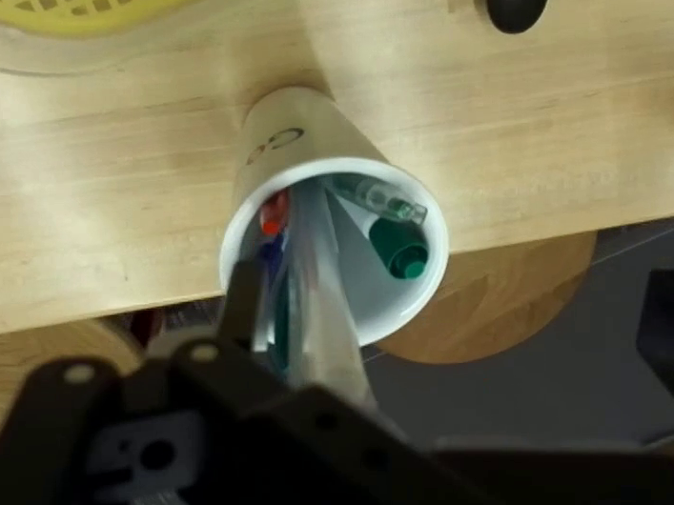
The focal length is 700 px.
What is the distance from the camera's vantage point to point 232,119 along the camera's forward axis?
377 millimetres

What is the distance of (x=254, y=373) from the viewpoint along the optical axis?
11.1cm

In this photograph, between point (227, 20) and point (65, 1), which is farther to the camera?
point (227, 20)

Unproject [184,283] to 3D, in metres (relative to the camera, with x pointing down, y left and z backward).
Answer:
(0.019, 0.092, -0.424)

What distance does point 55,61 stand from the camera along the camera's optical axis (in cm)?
33.4

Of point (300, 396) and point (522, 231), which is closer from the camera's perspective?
point (300, 396)

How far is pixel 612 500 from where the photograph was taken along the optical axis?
8.9 centimetres

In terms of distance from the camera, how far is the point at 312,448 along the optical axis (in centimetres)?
8.7

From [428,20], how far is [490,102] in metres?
0.062

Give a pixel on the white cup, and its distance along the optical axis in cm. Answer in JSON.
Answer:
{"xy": [296, 135], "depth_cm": 29.2}

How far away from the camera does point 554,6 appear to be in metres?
0.375

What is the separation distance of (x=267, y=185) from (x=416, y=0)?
170 millimetres

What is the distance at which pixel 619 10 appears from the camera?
38.3 centimetres

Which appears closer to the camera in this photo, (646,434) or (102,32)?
(102,32)

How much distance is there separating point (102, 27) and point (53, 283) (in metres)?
0.160

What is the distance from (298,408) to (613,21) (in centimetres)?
36.4

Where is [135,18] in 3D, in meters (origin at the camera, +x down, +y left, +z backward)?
(-0.112, 0.096, -0.329)

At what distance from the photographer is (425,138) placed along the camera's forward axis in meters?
0.404
